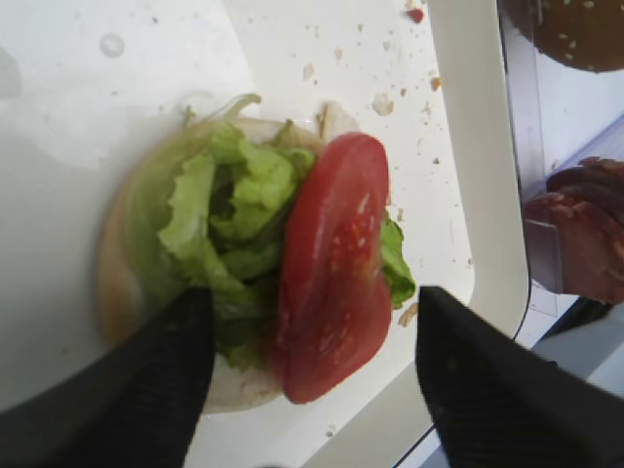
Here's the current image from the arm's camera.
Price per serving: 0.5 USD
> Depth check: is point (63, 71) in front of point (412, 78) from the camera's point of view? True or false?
true
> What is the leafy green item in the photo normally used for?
It is normally eaten, often in salads, sandwiches or burgers.
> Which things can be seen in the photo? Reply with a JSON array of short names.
["tomato slices", "lettuce", "bread or bun base", "white tray or board", "crumbs", "dark gripper fingers"]
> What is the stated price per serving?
The stated price is 0.5 USD per serving.
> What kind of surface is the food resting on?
A white tray or board with crumbs
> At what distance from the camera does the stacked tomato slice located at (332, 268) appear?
around 12.6 cm
